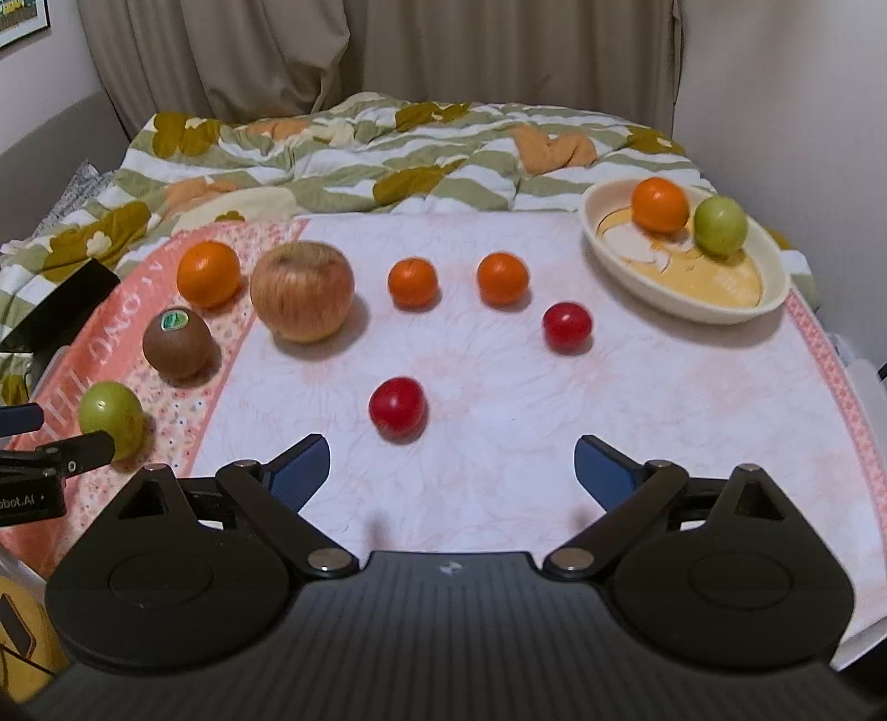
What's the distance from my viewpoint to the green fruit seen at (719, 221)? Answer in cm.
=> It's 29.5 cm away.
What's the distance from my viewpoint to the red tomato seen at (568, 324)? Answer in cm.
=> It's 25.1 cm away.
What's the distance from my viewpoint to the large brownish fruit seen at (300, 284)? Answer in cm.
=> It's 23.6 cm away.
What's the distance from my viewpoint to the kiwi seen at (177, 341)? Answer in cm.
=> It's 24.0 cm away.
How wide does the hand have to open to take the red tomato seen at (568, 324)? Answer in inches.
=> Around 1.2 in, I'd say.
